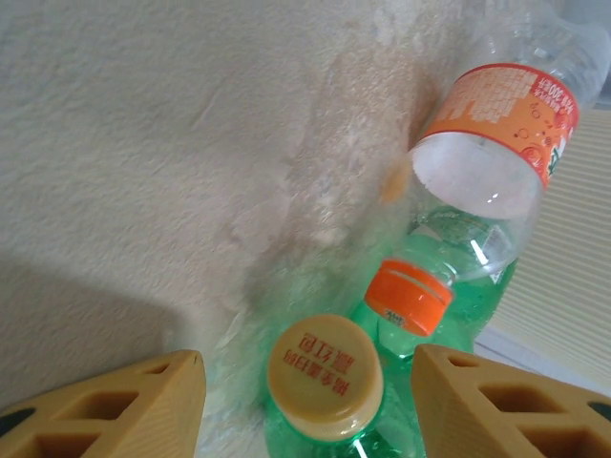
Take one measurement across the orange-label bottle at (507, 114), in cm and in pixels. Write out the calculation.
Actual size: about 5.1 cm
Opposite edges: (451, 91), (567, 139)
Size in the image = sqrt((567 - 451)^2 + (139 - 91)^2) = 126 px
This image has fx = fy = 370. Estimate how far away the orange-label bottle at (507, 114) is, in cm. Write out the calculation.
Depth = focal length * actual size / size in the image = 370 * 5.1 / 126 = 15.0 cm
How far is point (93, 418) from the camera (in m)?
0.07
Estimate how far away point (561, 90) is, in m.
0.15
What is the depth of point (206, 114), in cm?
7.7
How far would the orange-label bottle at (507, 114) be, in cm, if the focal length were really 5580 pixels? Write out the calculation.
Depth = focal length * actual size / size in the image = 5580 * 5.1 / 126 = 225.9 cm
